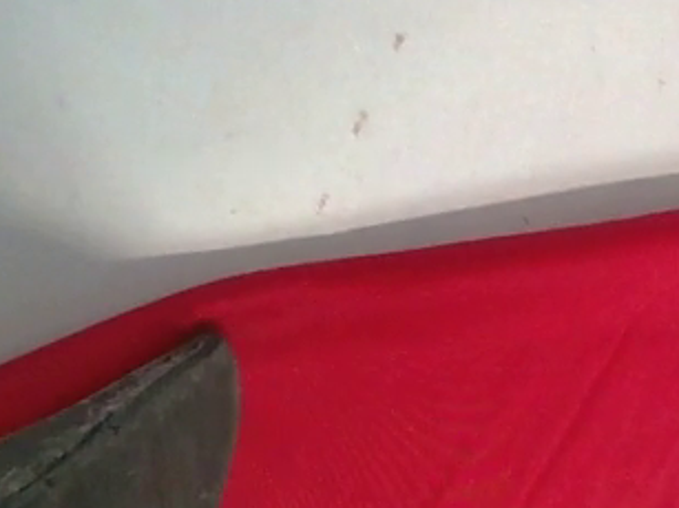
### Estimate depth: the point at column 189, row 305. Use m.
0.149 m.

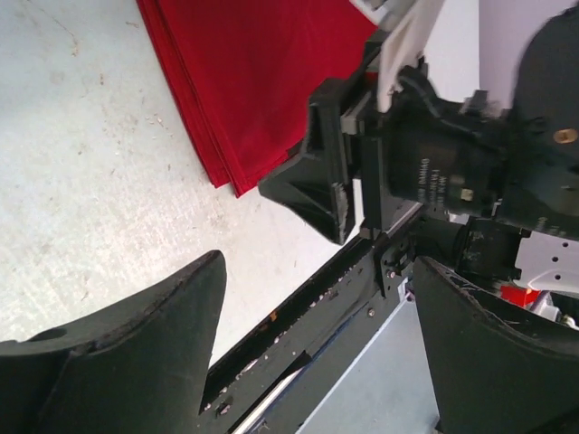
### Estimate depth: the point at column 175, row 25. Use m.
0.244 m.

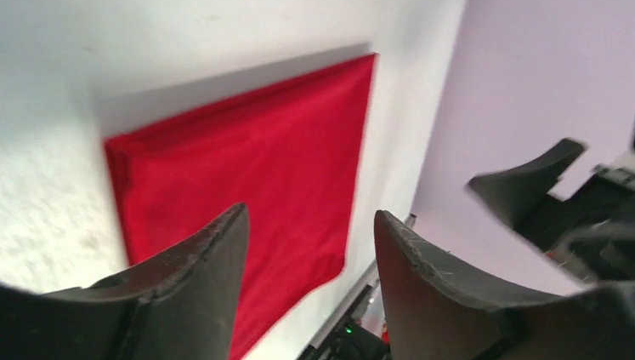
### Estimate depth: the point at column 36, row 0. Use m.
0.109 m.

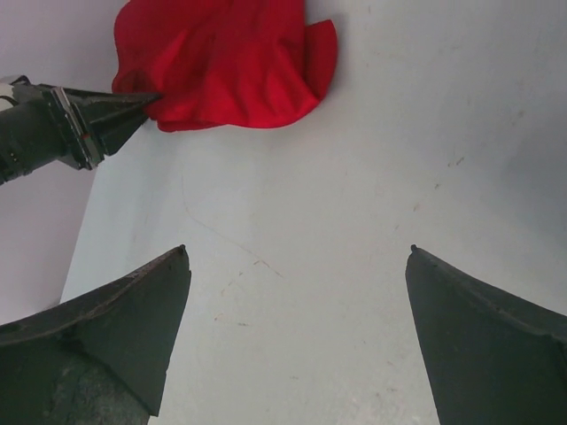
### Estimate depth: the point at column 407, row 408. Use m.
0.187 m.

